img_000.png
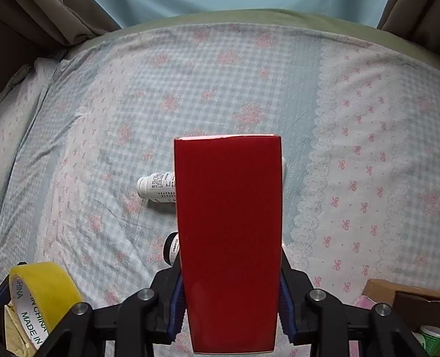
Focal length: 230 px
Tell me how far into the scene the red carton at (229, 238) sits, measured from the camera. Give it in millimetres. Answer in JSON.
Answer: {"estimate_mm": 84}
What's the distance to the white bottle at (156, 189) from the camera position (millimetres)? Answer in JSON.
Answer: {"estimate_mm": 344}
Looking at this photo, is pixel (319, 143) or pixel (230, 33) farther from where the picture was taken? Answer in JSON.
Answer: {"estimate": "pixel (230, 33)"}
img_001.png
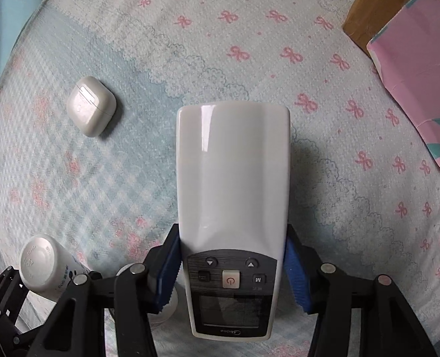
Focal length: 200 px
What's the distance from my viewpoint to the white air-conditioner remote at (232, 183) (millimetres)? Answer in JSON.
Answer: {"estimate_mm": 94}
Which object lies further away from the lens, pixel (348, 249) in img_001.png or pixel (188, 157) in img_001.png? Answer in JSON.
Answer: {"estimate": "pixel (348, 249) in img_001.png"}
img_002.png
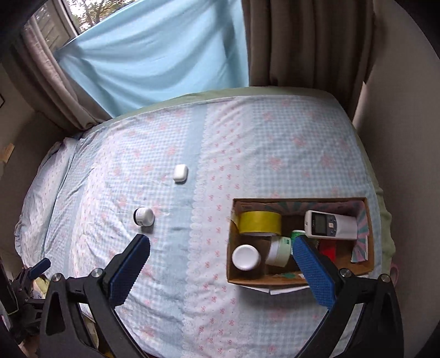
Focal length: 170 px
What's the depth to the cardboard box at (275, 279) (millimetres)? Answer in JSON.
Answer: {"estimate_mm": 288}
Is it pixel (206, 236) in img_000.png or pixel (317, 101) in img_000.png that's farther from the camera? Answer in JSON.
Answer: {"estimate": "pixel (317, 101) in img_000.png"}
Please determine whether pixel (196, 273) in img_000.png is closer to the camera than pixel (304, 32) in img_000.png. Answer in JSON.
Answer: {"estimate": true}
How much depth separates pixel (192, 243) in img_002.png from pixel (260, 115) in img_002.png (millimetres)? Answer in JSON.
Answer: {"estimate_mm": 139}
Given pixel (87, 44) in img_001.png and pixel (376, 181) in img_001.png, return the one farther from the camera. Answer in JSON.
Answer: {"estimate": "pixel (87, 44) in img_001.png"}
